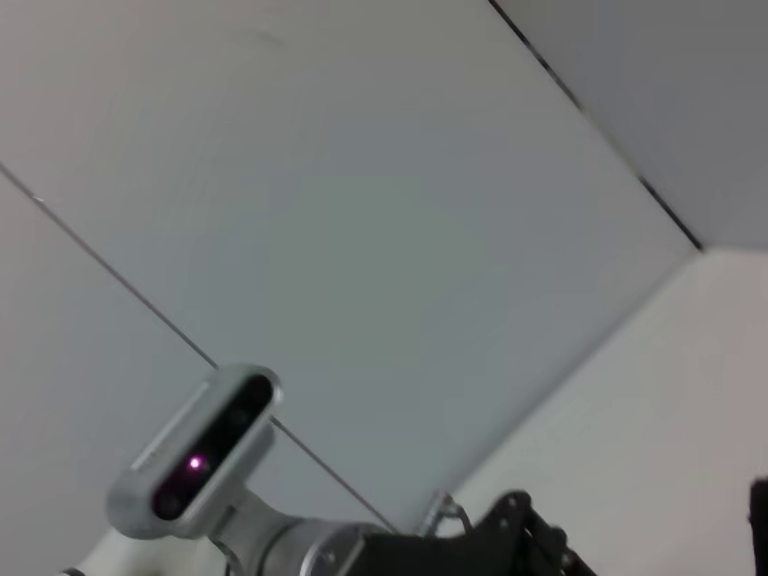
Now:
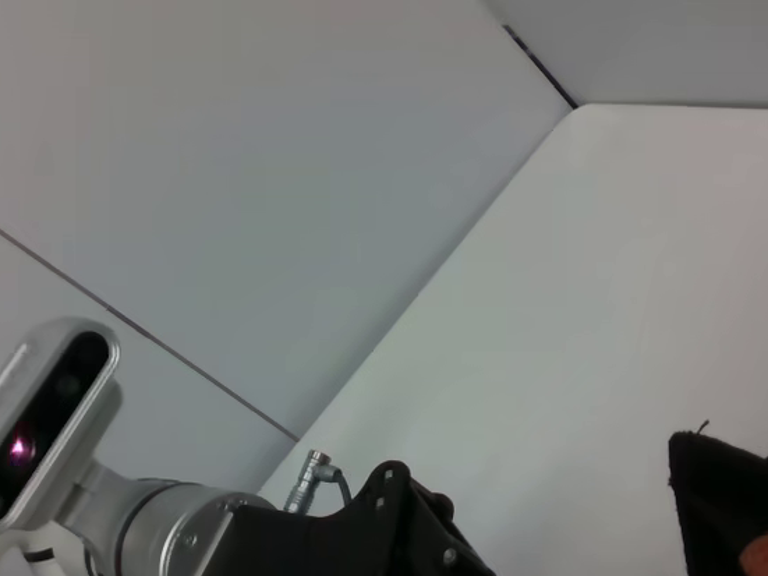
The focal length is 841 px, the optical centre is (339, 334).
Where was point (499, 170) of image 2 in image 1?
[623, 304]
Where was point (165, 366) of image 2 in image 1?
[288, 460]
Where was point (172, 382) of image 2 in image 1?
[293, 477]
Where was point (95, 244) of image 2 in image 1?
[240, 342]
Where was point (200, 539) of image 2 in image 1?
[336, 557]
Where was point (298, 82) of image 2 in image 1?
[435, 211]
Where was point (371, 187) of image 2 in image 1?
[496, 310]
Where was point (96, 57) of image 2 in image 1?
[261, 181]
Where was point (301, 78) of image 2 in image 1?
[438, 208]
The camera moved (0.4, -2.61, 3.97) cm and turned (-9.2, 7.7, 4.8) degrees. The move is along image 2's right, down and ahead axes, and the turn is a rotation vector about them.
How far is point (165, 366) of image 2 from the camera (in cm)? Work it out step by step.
Match in image 1: (288, 460)
Lens distortion: small
With the camera's turn undone = (288, 460) rotated by (9.2, -7.7, -4.8) degrees = (179, 334)
Parallax in y = 334 - 366 = -32 px
Pixels from centre = 334 - 334 = 0 px
Depth = (focal length · move down - pixels from centre · move ahead) / parallax = (841 · (-2.61) - 0 · 3.97) / (-32) = (-2195.01 - 0) / (-32) = -2195.01 / (-32) = 68.6 cm
